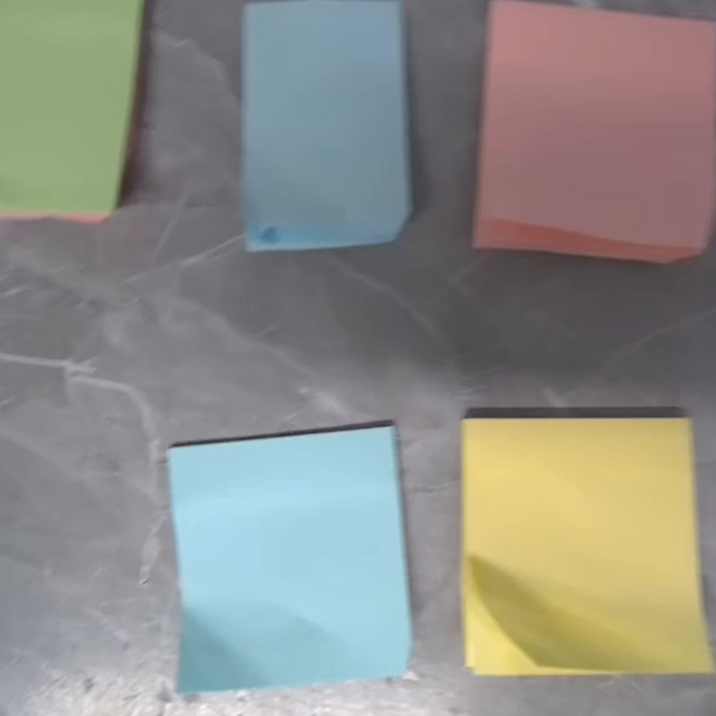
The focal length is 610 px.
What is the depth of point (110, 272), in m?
0.206
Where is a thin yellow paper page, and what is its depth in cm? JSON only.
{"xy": [578, 491], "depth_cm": 20.7}
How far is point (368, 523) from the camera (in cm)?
20.9
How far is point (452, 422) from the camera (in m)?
0.210
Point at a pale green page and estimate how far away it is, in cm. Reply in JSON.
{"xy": [23, 34], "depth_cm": 20.0}
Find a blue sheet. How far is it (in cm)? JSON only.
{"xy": [324, 53], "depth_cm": 20.2}
